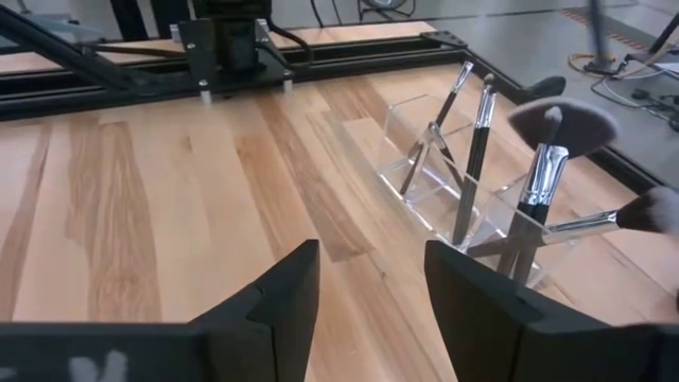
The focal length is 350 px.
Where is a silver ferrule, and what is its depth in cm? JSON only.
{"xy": [550, 158], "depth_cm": 25.0}
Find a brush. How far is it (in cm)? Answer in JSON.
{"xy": [486, 105], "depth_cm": 29.6}
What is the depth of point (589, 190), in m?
0.38
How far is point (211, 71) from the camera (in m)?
0.43
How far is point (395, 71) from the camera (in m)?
0.53
